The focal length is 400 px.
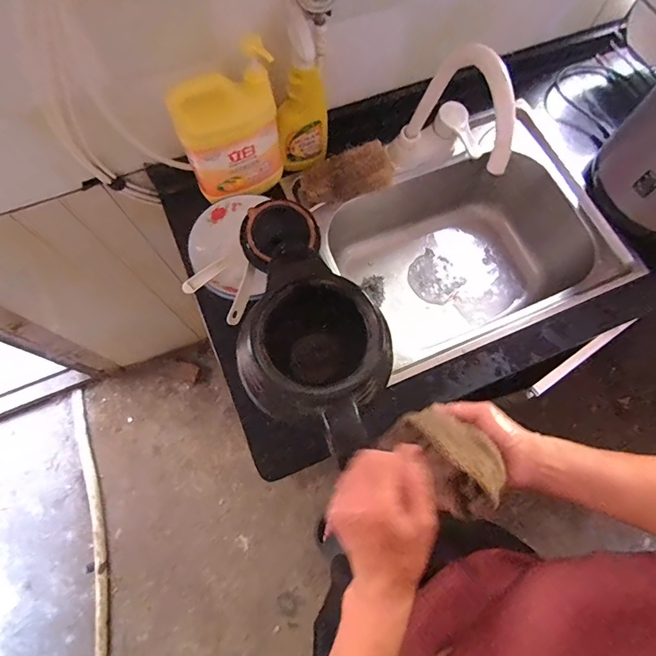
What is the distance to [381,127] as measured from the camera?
0.780 m

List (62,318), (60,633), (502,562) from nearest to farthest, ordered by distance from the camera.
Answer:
(502,562) < (62,318) < (60,633)

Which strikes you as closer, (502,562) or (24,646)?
(502,562)

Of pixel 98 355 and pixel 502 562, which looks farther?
pixel 98 355

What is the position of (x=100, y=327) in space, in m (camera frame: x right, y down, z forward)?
(-0.606, -0.002, 1.060)

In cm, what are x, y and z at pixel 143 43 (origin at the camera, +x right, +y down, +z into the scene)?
(-24.1, -37.3, 52.0)

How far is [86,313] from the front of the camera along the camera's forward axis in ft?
3.266

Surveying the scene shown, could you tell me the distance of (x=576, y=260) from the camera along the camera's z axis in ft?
2.643

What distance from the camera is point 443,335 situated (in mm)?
818

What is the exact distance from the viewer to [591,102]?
79.5 centimetres

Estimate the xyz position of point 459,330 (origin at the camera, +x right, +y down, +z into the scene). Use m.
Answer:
(0.275, 0.006, 0.829)

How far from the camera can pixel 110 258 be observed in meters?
0.855

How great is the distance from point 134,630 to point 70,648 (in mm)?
174

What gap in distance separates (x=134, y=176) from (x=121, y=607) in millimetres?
1157

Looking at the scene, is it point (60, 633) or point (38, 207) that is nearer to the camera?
point (38, 207)

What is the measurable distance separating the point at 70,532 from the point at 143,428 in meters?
0.345

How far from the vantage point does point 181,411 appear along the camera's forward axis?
4.428 ft

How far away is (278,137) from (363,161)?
0.146m

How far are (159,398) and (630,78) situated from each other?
4.893 feet

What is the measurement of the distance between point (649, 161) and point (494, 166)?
0.295 meters

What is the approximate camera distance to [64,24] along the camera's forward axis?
462 mm

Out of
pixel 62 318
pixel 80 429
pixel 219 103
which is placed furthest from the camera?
pixel 80 429

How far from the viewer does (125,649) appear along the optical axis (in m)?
1.081
